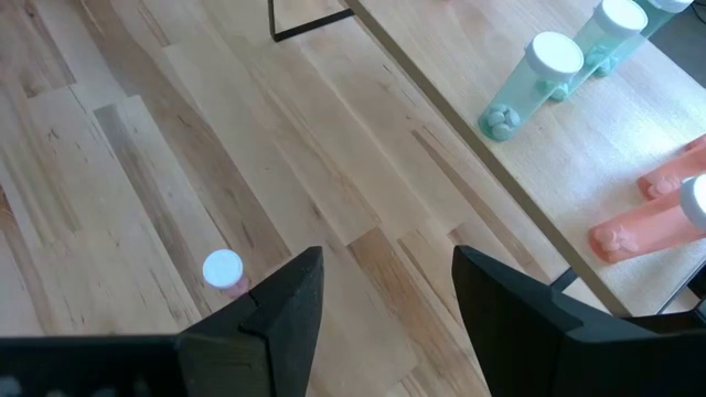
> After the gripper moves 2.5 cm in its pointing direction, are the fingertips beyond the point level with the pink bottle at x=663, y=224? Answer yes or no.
no
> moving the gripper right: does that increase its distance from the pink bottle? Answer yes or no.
no
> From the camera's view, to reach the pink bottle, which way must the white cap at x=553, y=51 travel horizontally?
right
